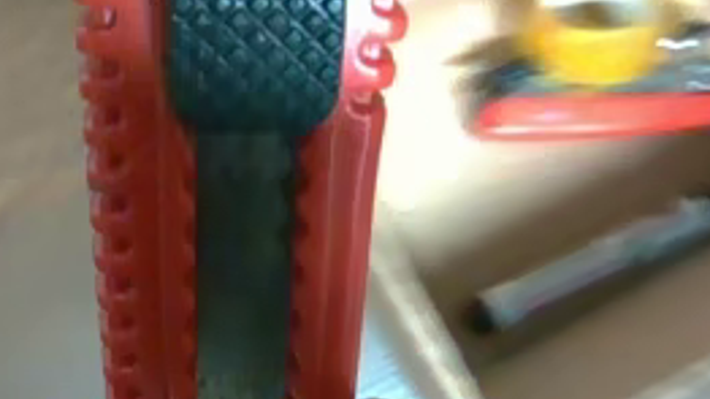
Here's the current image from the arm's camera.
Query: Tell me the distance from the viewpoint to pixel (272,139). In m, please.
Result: Approximately 0.073 metres
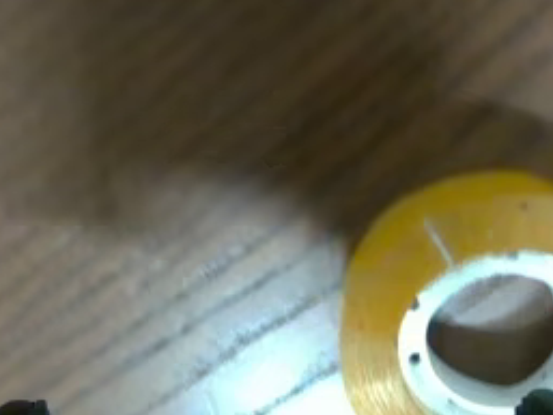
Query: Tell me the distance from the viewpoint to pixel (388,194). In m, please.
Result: Approximately 0.130 metres
